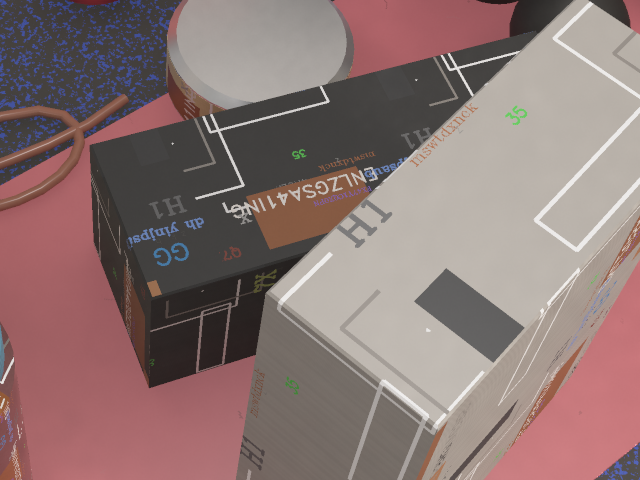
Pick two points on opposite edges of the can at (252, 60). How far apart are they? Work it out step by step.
True size ~ 8.3 cm
Edges: (166, 60), (352, 60)
Size in pixels = 352 - 166 = 186 px
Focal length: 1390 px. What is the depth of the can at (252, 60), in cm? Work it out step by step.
Distance from the camera = focal length * true size / size in pixels = 1390 * 8.3 / 186 = 62.0 cm
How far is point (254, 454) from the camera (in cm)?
45.6
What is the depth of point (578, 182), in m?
0.406
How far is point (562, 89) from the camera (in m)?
0.424
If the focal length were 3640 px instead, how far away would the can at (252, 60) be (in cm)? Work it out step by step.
Distance from the camera = focal length * true size / size in pixels = 3640 * 8.3 / 186 = 162.4 cm
